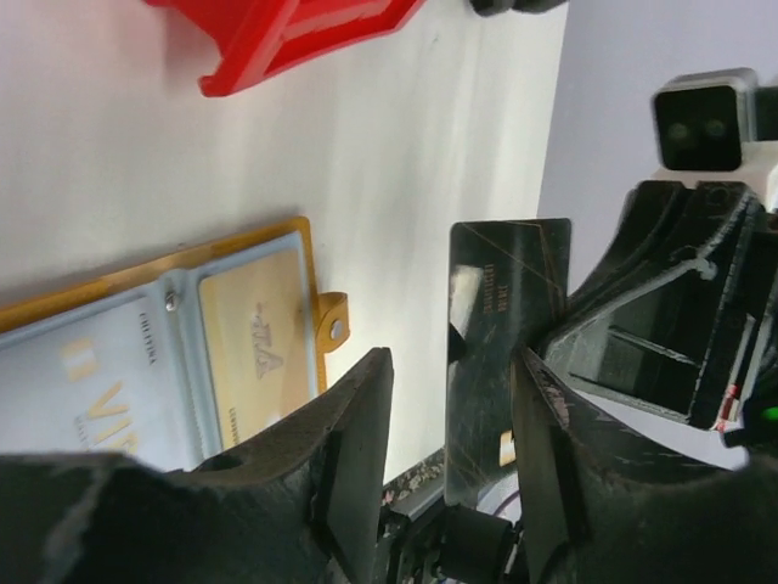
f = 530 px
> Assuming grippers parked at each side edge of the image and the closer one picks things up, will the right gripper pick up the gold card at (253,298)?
no
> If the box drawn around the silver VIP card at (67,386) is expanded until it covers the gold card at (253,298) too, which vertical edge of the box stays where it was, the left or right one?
left
